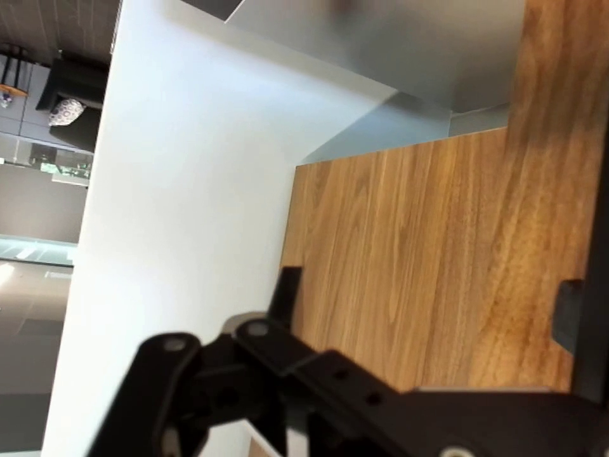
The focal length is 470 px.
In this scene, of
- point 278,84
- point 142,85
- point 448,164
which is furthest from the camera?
point 278,84

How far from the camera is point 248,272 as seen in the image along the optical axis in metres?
0.818

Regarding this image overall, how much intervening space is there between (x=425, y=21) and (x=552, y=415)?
56.9cm

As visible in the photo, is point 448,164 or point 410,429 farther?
point 448,164

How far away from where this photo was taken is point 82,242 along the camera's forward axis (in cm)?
73.1

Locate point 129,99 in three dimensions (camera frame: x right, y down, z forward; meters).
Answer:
(-0.268, -0.199, 0.738)

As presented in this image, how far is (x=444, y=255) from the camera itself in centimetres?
45.1

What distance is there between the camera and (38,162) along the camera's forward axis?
20.113 ft

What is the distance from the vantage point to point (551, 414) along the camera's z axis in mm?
86

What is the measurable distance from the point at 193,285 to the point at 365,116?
45.2cm

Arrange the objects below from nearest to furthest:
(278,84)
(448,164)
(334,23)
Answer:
(448,164)
(334,23)
(278,84)

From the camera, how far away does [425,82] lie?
2.515 feet

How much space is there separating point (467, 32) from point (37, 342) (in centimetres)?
408.8

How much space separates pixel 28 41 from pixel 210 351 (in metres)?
5.916

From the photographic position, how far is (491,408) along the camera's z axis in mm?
88

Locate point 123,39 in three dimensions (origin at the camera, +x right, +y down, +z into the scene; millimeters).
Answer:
(-273, -287, 730)

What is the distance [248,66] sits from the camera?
0.803 metres

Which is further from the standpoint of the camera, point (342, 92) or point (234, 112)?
point (342, 92)

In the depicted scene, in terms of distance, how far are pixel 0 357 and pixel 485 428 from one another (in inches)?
160.06

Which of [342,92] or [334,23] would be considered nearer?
[334,23]

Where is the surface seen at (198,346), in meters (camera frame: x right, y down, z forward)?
(-0.024, 0.027, 0.110)

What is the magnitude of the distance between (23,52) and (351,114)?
569.9 centimetres

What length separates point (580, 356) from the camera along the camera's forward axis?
12.8cm
